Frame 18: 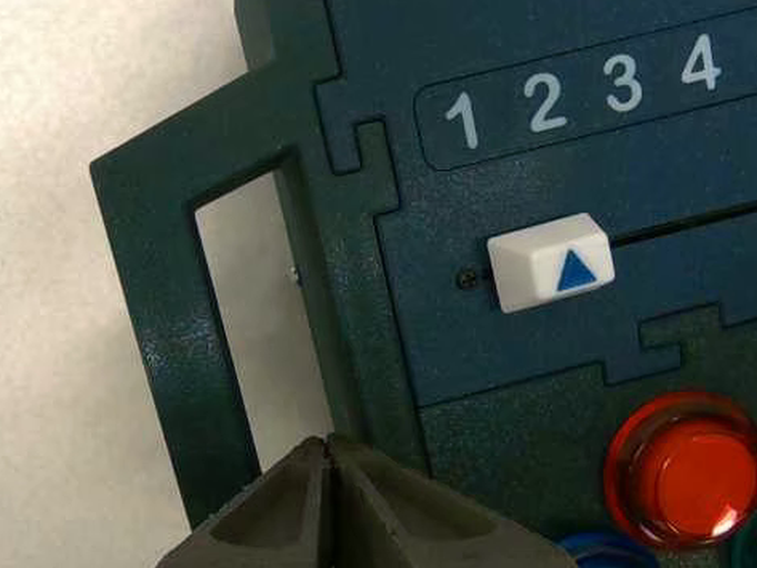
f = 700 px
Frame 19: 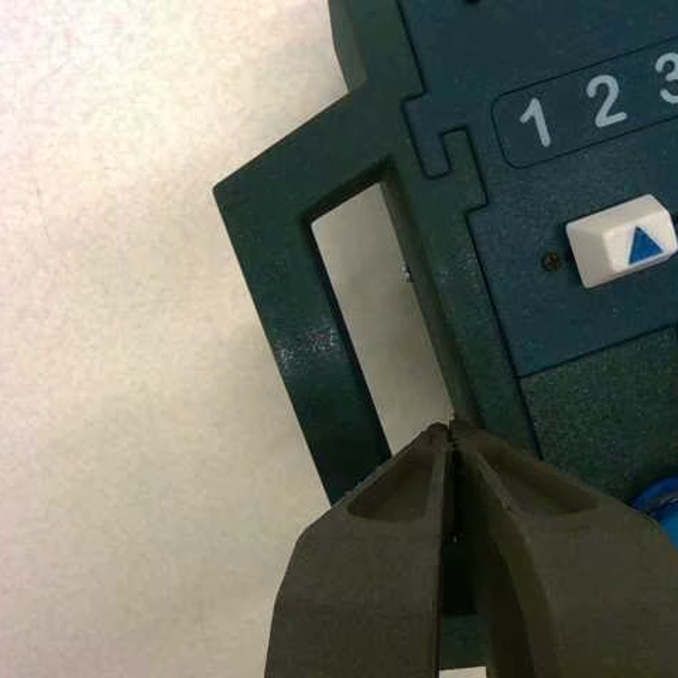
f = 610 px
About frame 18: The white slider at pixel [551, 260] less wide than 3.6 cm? Yes.
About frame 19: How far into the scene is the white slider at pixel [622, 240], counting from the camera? 11.9 cm.
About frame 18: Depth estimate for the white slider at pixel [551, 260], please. 11.6 cm, roughly.
